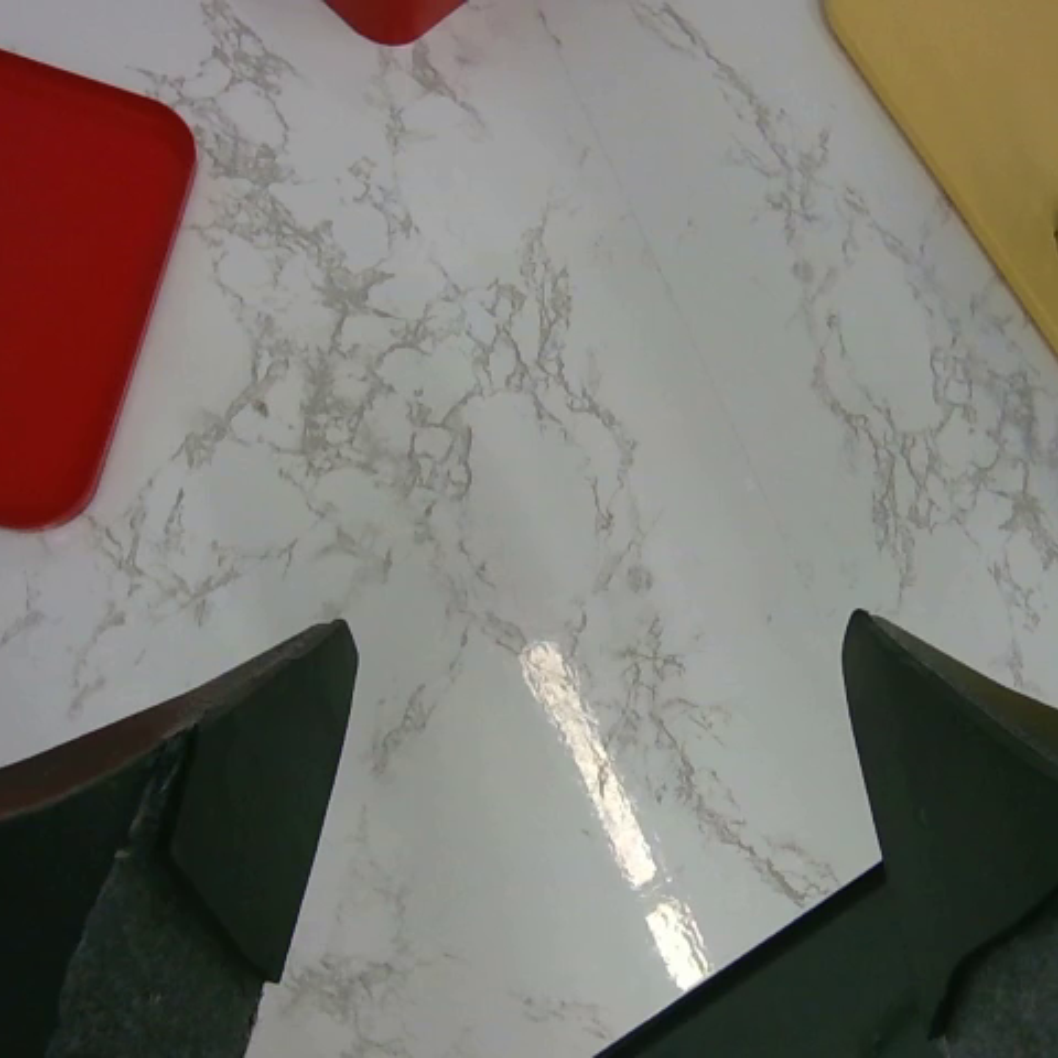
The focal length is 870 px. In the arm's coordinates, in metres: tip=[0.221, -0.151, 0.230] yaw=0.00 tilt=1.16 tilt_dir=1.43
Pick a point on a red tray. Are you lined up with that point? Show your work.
Red tray: at (40, 177)
Where the gripper would land if it went straight down: (432, 708)
Offset right in the image: about -0.166 m
Offset up in the image: about 0.203 m
Image right, in the arm's axes = (cos(yaw), sin(yaw)) = (cos(0.00), sin(0.00)) = (1.000, 0.000)
Image up, in the arm's axes = (-sin(yaw), cos(yaw)) = (0.000, 1.000)
Move = offset right * image right + offset up * image up = -0.166 * (1.000, 0.000) + 0.203 * (0.000, 1.000) = (-0.166, 0.203) m
Goal = tip + move = (0.221, -0.151) + (-0.166, 0.203) = (0.055, 0.052) m
Length of the move = sqrt((-0.166)^2 + 0.203^2) = 0.262 m
Lined up (within 0.02 m)? 0.262 >= 0.02, so no
